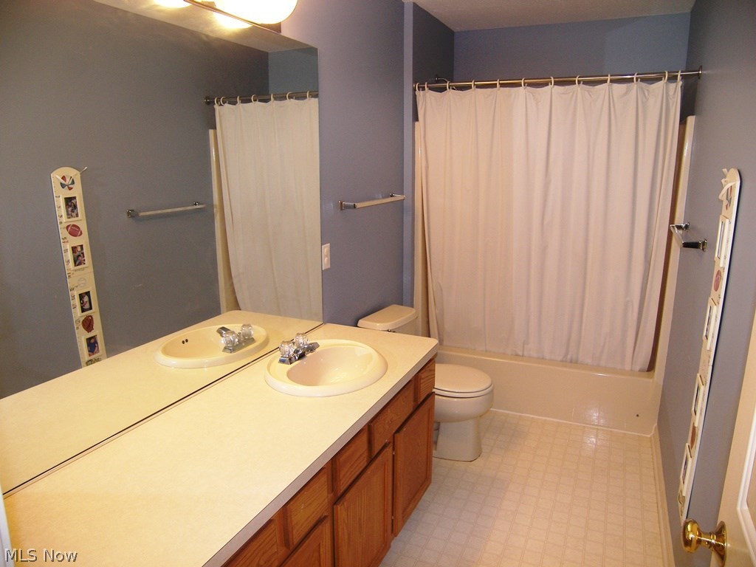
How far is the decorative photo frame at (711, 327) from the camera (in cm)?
175.5
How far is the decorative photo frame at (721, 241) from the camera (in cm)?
169.2
